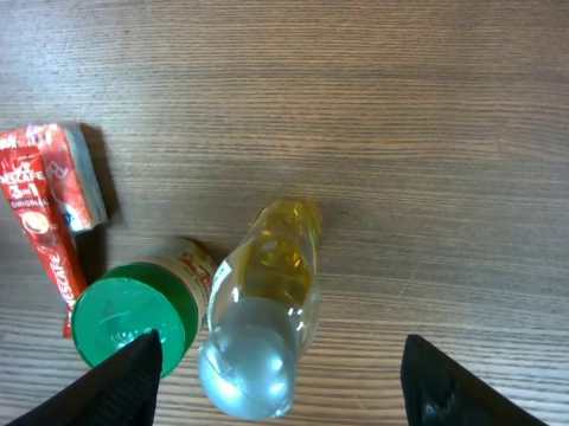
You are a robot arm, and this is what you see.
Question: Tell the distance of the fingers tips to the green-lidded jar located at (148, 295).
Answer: 128 millimeters.

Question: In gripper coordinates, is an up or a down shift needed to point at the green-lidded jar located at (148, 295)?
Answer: Down.

